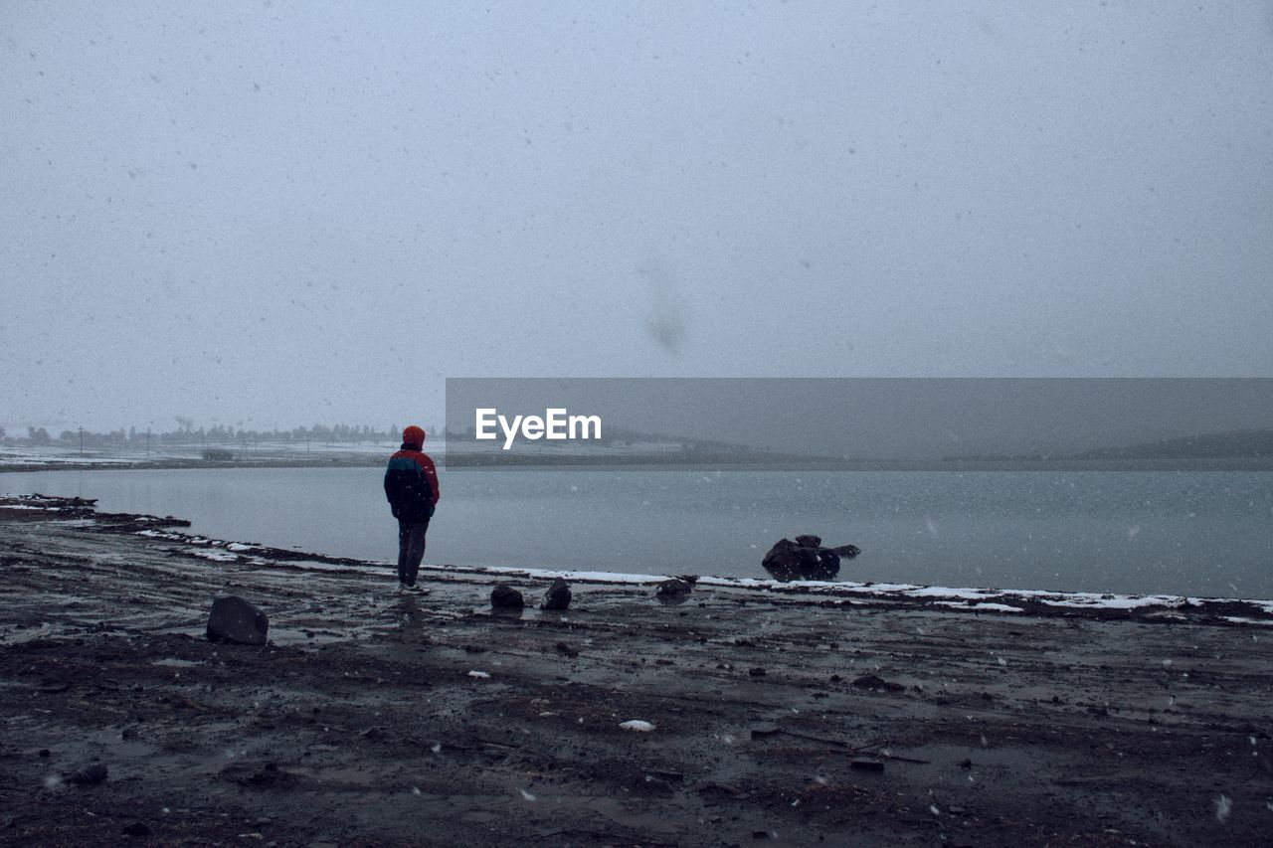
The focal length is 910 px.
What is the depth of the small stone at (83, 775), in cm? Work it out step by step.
Endpoints: (65, 783), (108, 769)
True size ~ 25.5 cm
Apparent size = sqrt((108 - 65)**2 + (783 - 769)**2) = 45 px
Distance from the camera = focal length * true size / apparent size = 910 * 25.5 / 45 = 515.7 cm
